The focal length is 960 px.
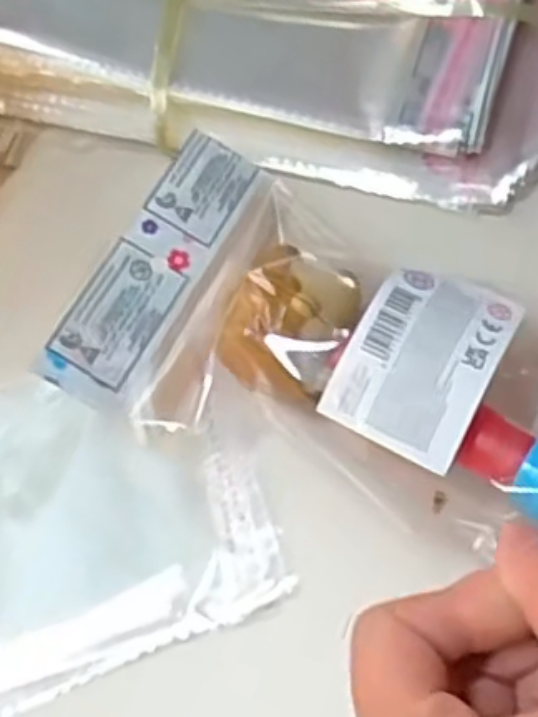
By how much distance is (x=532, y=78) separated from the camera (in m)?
0.33

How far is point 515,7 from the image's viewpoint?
0.33 metres

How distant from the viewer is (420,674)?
9.02 inches

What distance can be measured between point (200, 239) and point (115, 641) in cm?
12.6

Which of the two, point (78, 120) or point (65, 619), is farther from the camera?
point (78, 120)

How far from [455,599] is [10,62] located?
27.7 centimetres

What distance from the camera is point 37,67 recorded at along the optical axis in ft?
1.27

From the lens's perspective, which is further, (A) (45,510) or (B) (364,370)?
(A) (45,510)

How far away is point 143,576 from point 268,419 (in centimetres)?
6.0

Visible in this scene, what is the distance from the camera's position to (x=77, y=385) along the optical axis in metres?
0.30

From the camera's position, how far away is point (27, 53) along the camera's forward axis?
38.9 centimetres

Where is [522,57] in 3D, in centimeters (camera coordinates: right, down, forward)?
(9.2, -10.9, 33.4)

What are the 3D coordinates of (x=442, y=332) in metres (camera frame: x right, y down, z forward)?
(0.049, -0.007, 0.273)

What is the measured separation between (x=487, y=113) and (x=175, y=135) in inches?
4.64

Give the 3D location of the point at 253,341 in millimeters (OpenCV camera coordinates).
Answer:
(-5, -5, 289)

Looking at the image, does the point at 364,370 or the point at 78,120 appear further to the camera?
the point at 78,120

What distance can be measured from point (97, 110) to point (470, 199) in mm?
153

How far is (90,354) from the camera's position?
0.998ft

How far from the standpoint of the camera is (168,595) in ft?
1.00

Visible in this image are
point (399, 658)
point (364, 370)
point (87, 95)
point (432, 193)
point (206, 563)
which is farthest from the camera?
point (87, 95)

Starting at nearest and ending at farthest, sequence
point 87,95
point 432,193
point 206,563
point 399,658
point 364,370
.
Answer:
point 399,658 → point 364,370 → point 206,563 → point 432,193 → point 87,95

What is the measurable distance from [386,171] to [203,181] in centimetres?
6.7

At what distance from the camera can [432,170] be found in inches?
13.15
